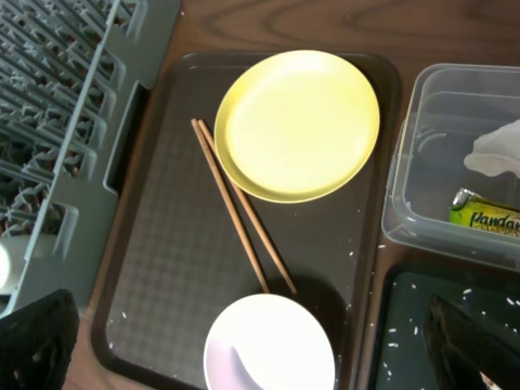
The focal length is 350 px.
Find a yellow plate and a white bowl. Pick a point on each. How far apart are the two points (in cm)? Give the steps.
Yellow plate: at (298, 113), depth ≈ 41.3 cm
White bowl: at (267, 351), depth ≈ 34.6 cm
Offset across the image ≈ 25.3 cm
Depth offset = 41.3 − 34.6 = 6.7 cm
Total distance = √(offset across the image² + depth offset²) = √(25.3² + 6.7²) = 26.2 cm
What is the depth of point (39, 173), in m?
0.48
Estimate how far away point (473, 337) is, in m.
0.07
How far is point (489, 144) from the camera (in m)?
0.31
